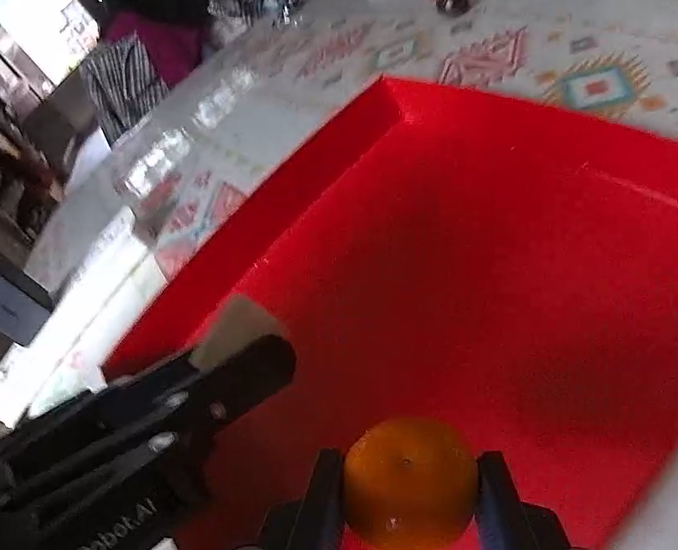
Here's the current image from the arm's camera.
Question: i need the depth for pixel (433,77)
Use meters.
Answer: Approx. 0.328 meters

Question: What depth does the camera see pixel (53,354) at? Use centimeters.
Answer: Approx. 36.7 centimeters

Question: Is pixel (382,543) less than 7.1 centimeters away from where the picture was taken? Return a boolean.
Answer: False

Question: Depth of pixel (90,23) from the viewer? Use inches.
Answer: Approx. 165.2 inches

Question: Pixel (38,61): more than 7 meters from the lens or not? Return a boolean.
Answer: False

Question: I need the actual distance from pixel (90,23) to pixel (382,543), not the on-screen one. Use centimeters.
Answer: Approx. 553.1 centimeters

